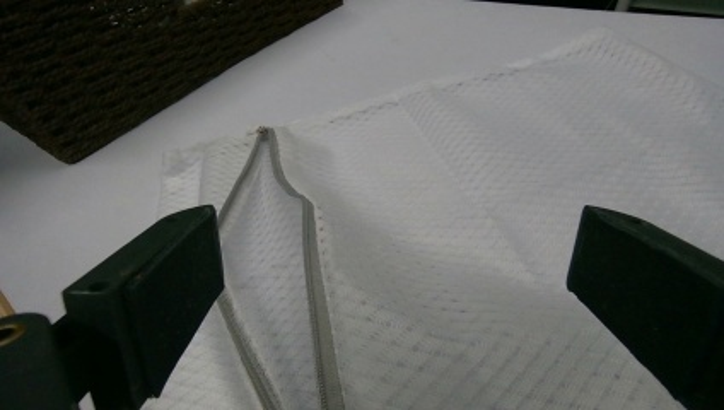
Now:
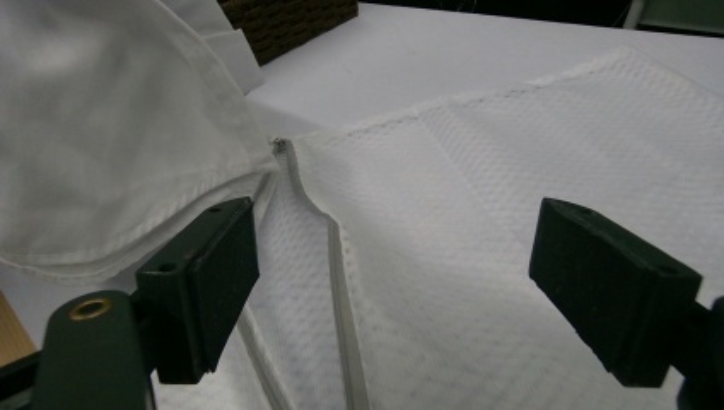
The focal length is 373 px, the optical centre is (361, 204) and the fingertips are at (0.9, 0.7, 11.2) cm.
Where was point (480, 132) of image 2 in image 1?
[458, 115]
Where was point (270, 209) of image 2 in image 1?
[253, 195]
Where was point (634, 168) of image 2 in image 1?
[605, 145]
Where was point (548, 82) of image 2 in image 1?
[526, 65]
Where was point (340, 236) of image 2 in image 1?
[315, 215]
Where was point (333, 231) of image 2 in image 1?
[308, 212]
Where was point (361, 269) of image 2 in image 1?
[334, 247]
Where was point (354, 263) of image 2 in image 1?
[327, 241]
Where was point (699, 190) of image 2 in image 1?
[665, 165]
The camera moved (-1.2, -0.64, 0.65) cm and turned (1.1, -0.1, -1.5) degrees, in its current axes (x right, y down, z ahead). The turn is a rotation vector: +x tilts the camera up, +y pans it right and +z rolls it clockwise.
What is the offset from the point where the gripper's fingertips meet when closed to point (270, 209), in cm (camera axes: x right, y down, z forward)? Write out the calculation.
Match in image 1: (253, 195)
Lens distortion: small
With the camera's turn undone = (253, 195) rotated by (-1.1, 0.1, 1.5) degrees = (254, 199)
Shift in x = 254 - 270 = -16 px
Pixels from centre = 254 - 361 = -107 px
Depth = (focal length * move right - pixels from centre * move ahead) / shift = (373 * (-1.2) - (-107) * 0.65) / (-16) = (-447.6 - (-69.55)) / (-16) = -378.05 / (-16) = 23.6 cm
Right of the camera = (x - centre x) * depth / focal length = (270 - 361) * 23.6 / 373 = -5.8 cm
Down from the camera = (y - centre y) * depth / focal length = (209 - 204) * 23.6 / 373 = 0.3 cm
From the fingertips = (right, down, depth) - fingertips = (-5.8, 0.3, 23.6) - (0.9, 0.7, 11.2) = (-6.7, -0.4, 12.4) cm
Is that point where the fingertips would close? no
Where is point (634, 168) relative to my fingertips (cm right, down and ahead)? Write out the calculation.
Match in image 1: (605, 145)
Lens distortion: small
With the camera's turn undone = (605, 145) rotated by (-1.1, 0.1, 1.5) degrees = (607, 159)
Shift in x = 607 - 634 = -27 px
Pixels from centre = 607 - 361 = 246 px
Depth = (focal length * move right - pixels from centre * move ahead) / shift = (373 * (-1.2) - 246 * 0.65) / (-27) = (-447.6 - 159.9) / (-27) = -607.5 / (-27) = 22.5 cm
Right of the camera: about 16.7 cm
Down from the camera: about -2.2 cm
From the fingertips = (right, down, depth) - fingertips = (16.7, -2.2, 22.5) - (0.9, 0.7, 11.2) = (15.8, -2.9, 11.3) cm
Is that point where the fingertips would close? no
